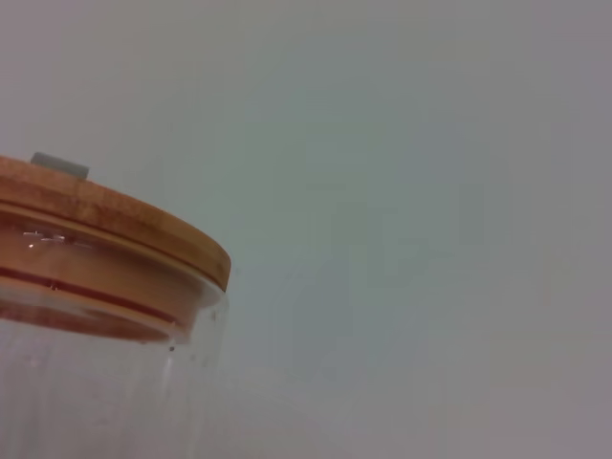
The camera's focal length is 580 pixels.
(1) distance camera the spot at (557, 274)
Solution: I'd estimate 34.2 cm.
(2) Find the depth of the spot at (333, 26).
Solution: The camera is 41.0 cm from the spot at (333, 26).
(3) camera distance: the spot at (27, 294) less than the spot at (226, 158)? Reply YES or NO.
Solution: YES
